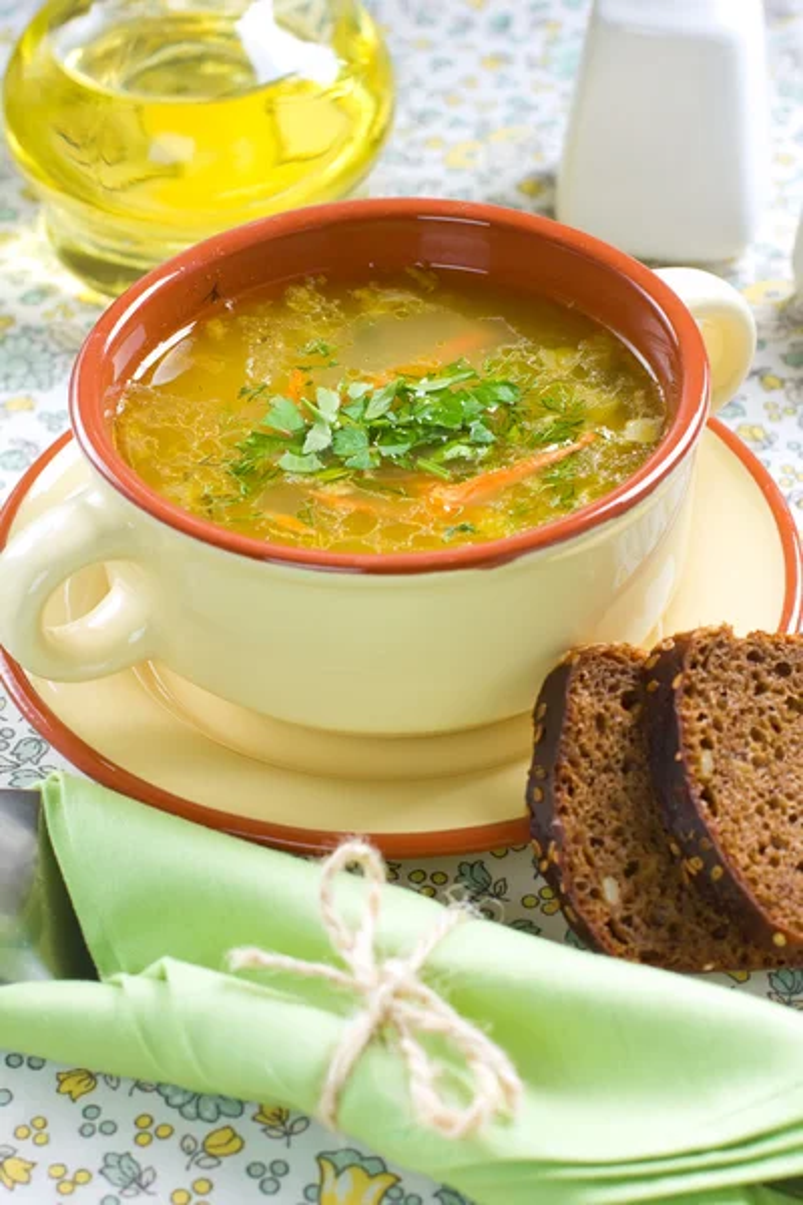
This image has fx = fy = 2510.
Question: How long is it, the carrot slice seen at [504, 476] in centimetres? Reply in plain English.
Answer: Roughly 3.5 cm.

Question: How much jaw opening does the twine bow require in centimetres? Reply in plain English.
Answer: Around 5.1 cm, I'd say.

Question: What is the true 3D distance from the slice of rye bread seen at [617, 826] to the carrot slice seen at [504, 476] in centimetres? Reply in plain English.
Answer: Looks like 8.2 cm.

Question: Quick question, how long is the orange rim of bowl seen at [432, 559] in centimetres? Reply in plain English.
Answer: Probably 12.4 cm.

